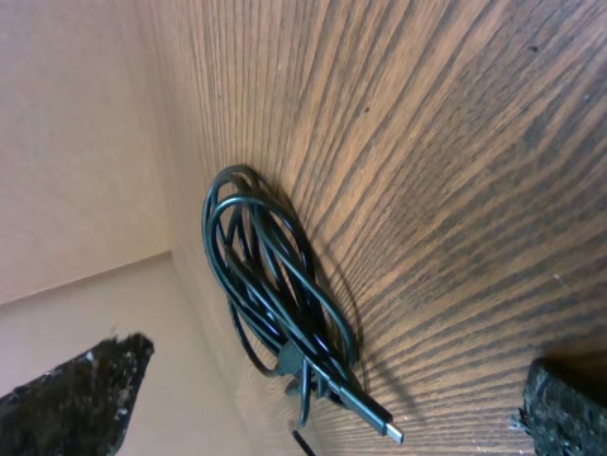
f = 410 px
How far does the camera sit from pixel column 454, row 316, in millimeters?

The depth is 115 millimeters.

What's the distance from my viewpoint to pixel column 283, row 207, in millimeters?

Somewhere near 205 millimeters.

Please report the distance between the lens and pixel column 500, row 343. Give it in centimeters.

Pixel column 500, row 343 sits about 10.2 centimeters away.

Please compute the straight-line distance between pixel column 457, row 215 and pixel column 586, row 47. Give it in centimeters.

approx 4.7 centimeters

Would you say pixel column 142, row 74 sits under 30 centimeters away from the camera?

No.

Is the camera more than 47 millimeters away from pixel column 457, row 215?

Yes.

